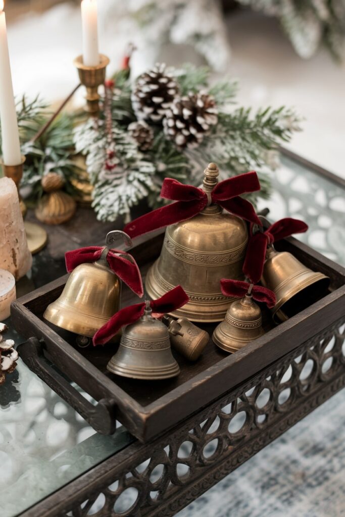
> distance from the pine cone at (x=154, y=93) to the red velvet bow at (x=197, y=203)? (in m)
About 0.3 m
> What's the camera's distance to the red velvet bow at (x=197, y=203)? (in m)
About 1.2 m
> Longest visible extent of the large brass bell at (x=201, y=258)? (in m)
About 0.2 m
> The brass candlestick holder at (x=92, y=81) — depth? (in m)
About 1.4 m
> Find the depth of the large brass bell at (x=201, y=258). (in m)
About 1.2 m
